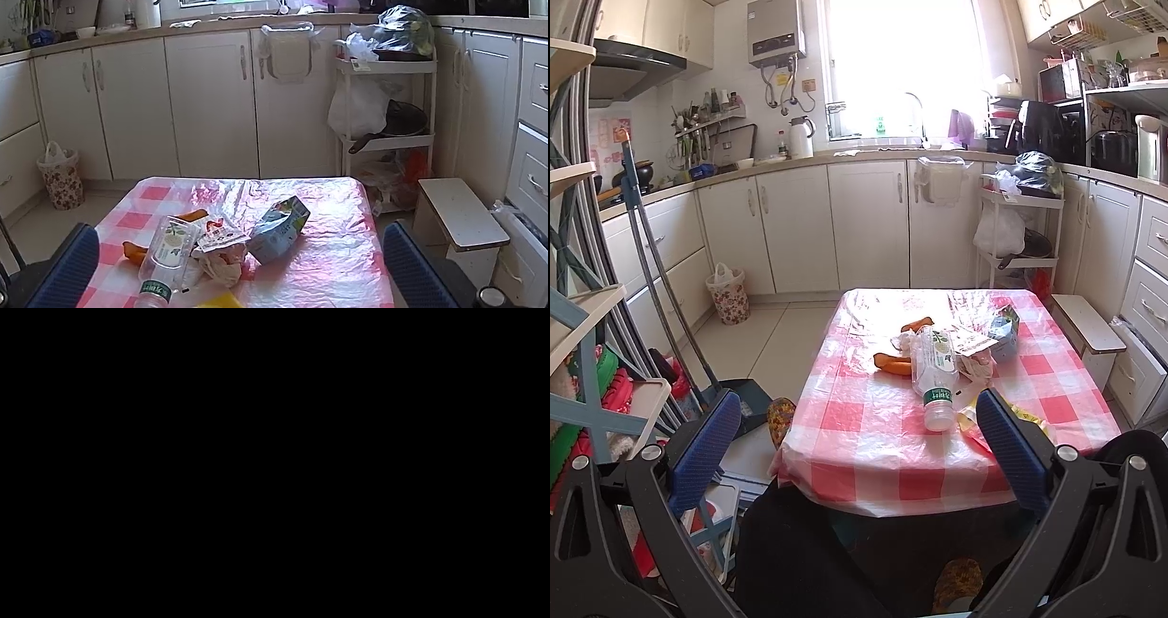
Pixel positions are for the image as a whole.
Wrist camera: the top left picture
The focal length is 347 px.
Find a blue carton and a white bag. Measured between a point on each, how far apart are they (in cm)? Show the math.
Blue carton: pixel (278, 228), depth ~ 49.9 cm
White bag: pixel (59, 157), depth ~ 150.5 cm
Gap across the image ~ 93.2 cm
Depth gap = 150.5 - 49.9 = 100.6 cm
Total distance = sqrt(gap across the image**2 + depth gap**2) = sqrt(93.2**2 + 100.6**2) = 137.1 cm
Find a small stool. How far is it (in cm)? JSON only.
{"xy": [460, 215], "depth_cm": 79.1}
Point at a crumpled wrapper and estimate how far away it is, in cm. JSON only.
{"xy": [221, 254], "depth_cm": 47.1}
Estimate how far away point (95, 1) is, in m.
1.894
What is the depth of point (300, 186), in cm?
71.6
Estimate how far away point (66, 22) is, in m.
1.851
